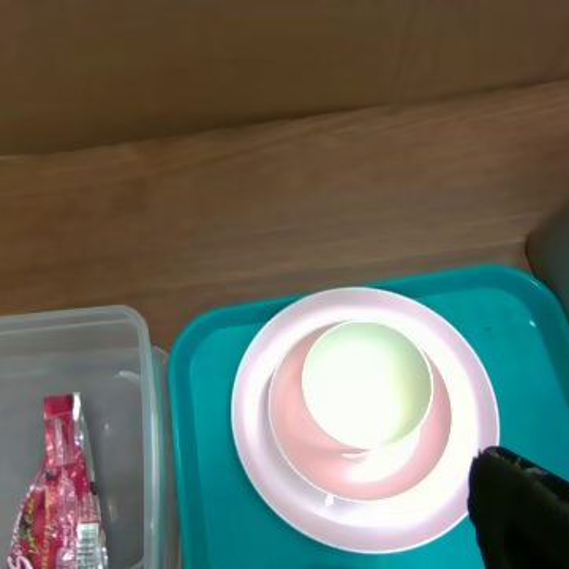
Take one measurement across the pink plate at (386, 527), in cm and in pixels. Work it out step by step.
Physical span ~ 18.3 cm
Opposite edges: (309, 537), (413, 303)
Span in pixels = sqrt((413 - 309)**2 + (537 - 303)**2) = 256 px
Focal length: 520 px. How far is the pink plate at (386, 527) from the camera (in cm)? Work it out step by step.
Depth = focal length * physical span / span in pixels = 520 * 18.3 / 256 = 37.2 cm
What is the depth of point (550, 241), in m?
0.388
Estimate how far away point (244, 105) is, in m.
0.487
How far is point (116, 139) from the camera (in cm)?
52.5
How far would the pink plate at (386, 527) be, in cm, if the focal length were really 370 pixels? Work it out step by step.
Depth = focal length * physical span / span in pixels = 370 * 18.3 / 256 = 26.4 cm
